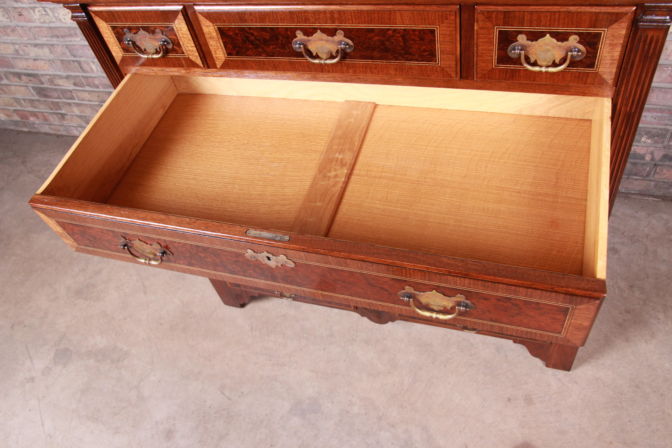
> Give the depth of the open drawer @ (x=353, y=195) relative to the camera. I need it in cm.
124.7 cm
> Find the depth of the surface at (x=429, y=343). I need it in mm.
1478 mm
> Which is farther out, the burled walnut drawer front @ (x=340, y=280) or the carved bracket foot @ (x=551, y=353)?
the carved bracket foot
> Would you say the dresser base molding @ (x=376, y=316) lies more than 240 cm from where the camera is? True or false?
false
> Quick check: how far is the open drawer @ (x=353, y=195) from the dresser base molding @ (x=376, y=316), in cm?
32.5 cm
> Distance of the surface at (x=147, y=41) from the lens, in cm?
125.5 cm
